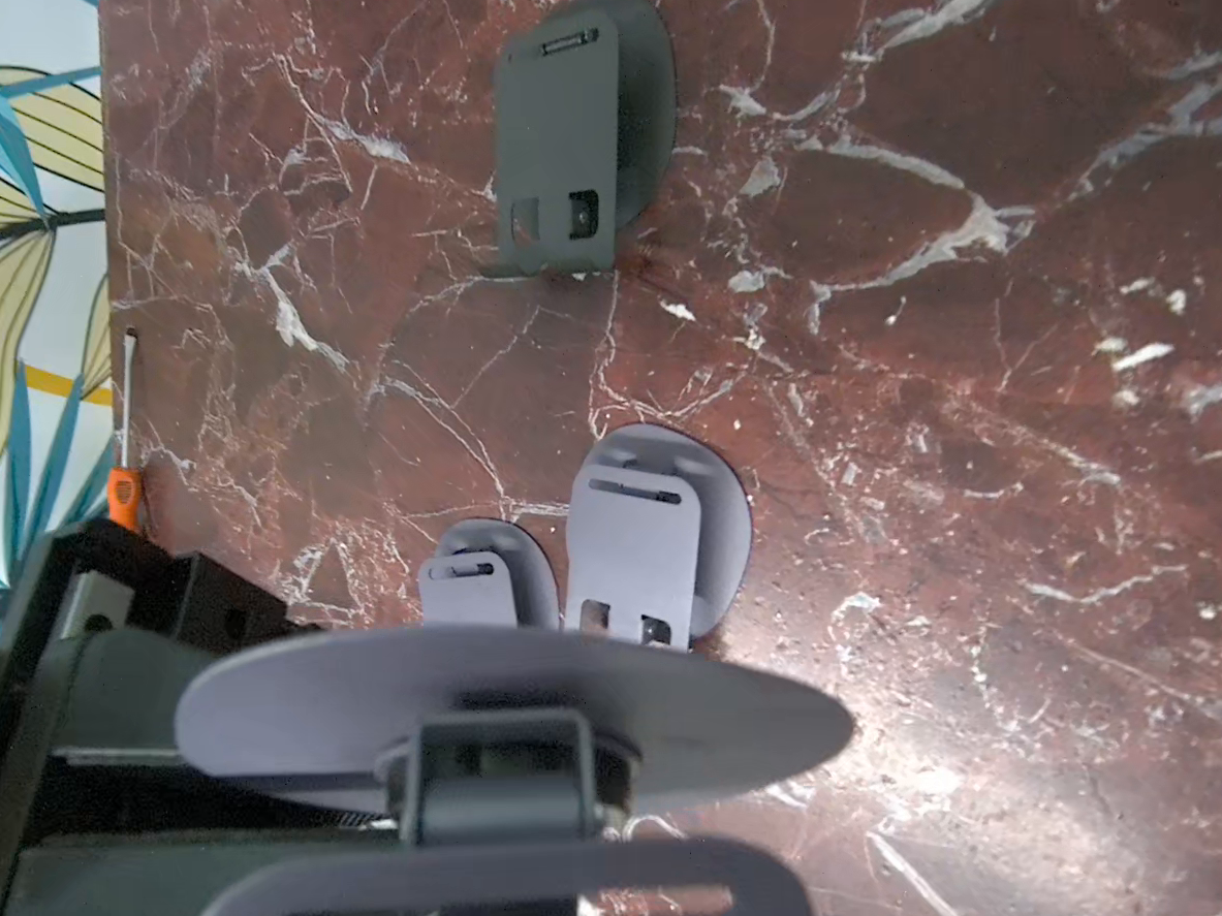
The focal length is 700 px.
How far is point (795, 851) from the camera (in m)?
0.281
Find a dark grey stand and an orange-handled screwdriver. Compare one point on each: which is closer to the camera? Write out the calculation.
Dark grey stand: pixel (574, 145), depth ≈ 26.3 cm
Orange-handled screwdriver: pixel (125, 468), depth ≈ 54.1 cm
Depths: 26.3 < 54.1
Closer to the camera: dark grey stand
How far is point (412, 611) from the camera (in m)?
0.390
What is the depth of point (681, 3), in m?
0.250
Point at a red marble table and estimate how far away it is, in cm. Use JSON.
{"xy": [1135, 487], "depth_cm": 20.1}
